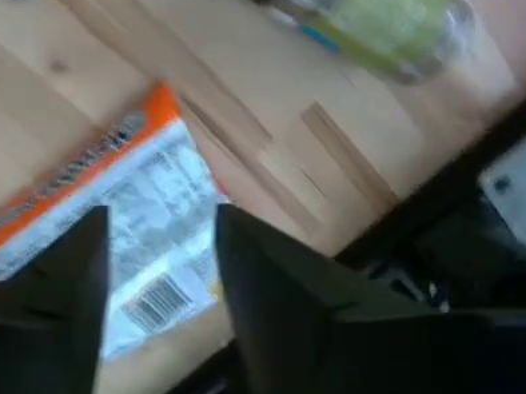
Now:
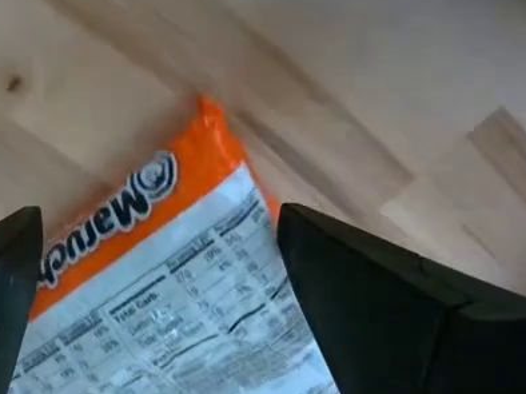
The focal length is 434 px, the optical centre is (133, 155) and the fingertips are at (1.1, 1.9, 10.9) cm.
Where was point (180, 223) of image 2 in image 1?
[147, 146]
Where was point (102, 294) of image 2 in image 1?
[103, 186]
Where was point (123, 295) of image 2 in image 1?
[111, 185]
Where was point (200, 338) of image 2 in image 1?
[154, 210]
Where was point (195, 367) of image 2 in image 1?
[150, 229]
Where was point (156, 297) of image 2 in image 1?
[130, 184]
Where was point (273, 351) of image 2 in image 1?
[191, 221]
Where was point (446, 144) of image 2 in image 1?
[289, 120]
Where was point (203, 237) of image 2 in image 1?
[158, 153]
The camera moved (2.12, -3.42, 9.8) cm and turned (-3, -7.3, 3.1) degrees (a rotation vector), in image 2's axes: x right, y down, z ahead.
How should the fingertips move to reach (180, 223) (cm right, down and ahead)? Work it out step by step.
Same point in image 1: (147, 146)
Lens distortion: small
Corrected for the turn = (147, 146) rotated by (3, 7.3, -3.1) degrees = (202, 121)
Shift in y = 121 − 223 = -102 px
Pixels from centre = 121 − 155 = -34 px
Depth = (focal length × move down − pixels from centre × move ahead) / shift = (434 × (-3.42) − (-34) × 9.8) / (-102) = (-1484.28 − (-333.2)) / (-102) = -1151.08 / (-102) = 11.3 cm
Right of the camera = (x − centre x) × depth / focal length = (180 − 133) × 11.3 / 434 = 1.2 cm
Down from the camera = (y − centre y) × depth / focal length = (223 − 155) × 11.3 / 434 = 1.8 cm
From the fingertips = (right, down, depth) − fingertips = (1.2, 1.8, 11.3) − (1.1, 1.9, 10.9) = (0.1, -0.1, 0.4) cm
Between the fingers? yes
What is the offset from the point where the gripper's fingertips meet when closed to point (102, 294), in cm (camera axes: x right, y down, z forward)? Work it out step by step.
Same point in image 1: (103, 186)
Lens distortion: small
Corrected for the turn = (103, 186) rotated by (3, 7.3, -3.1) degrees = (159, 163)
Shift in y = 163 − 294 = -131 px
Pixels from centre = 163 − 155 = 8 px
Depth = (focal length × move down − pixels from centre × move ahead) / shift = (434 × (-3.42) − 8 × 9.8) / (-131) = (-1484.28 − 78.4) / (-131) = -1562.68 / (-131) = 11.9 cm
Right of the camera = (x − centre x) × depth / focal length = (102 − 133) × 11.9 / 434 = -0.9 cm
Down from the camera = (y − centre y) × depth / focal length = (294 − 155) × 11.9 / 434 = 3.8 cm
From the fingertips = (right, down, depth) − fingertips = (-0.9, 3.8, 11.9) − (1.1, 1.9, 10.9) = (-2.0, 1.9, 1.0) cm
Between the fingers? no
